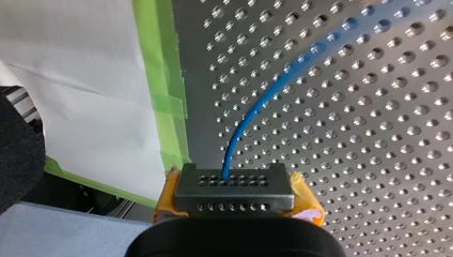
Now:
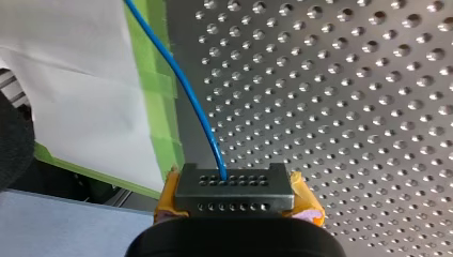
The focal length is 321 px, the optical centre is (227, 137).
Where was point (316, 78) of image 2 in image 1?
[320, 104]
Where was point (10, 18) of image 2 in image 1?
[26, 40]
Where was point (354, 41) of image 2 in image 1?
[355, 72]
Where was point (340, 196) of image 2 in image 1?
[342, 212]
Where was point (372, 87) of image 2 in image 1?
[372, 113]
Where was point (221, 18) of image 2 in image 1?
[232, 49]
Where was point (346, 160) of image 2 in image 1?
[348, 178]
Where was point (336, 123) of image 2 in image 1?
[338, 145]
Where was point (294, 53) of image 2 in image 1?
[299, 81]
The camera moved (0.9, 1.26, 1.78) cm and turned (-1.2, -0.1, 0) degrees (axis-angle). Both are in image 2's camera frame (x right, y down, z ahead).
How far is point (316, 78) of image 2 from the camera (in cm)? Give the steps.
Match in image 1: (320, 104)
Lens distortion: small
Corrected for the turn = (320, 104) rotated by (1.2, 0.1, 0) degrees = (321, 97)
Disparity in y = 97 − 78 = 19 px
Pixels from centre = 97 − 137 = -40 px
Depth = (focal length × move down − pixels from centre × move ahead) / disparity = (321 × 1.26 − (-40) × 1.78) / 19 = (404.46 − (-71.2)) / 19 = 475.66 / 19 = 25.0 cm
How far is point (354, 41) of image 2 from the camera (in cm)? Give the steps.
Match in image 1: (355, 72)
Lens distortion: small
Corrected for the turn = (355, 72) rotated by (1.2, 0.1, 0) degrees = (356, 65)
Disparity in y = 65 − 41 = 24 px
Pixels from centre = 65 − 137 = -72 px
Depth = (focal length × move down − pixels from centre × move ahead) / disparity = (321 × 1.26 − (-72) × 1.78) / 24 = (404.46 − (-128.16)) / 24 = 532.62 / 24 = 22.2 cm
